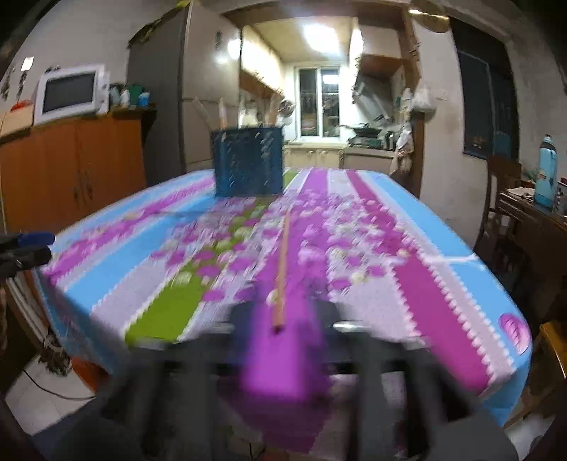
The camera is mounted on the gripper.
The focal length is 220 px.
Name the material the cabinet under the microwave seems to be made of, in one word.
Wood
Looking at this photo, would you say the blue slotted utensil holder at (248, 165) is nearer to the camera than point (383, 172)? True or false?
true
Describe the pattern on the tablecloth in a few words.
Colorful stripes with spots
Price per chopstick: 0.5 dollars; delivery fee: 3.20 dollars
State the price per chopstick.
The price per chopstick is 0.5 dollars.
Point (452, 201) — depth? Roughly is fine.
about 1.3 m
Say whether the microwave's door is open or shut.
The microwave's door is shut.
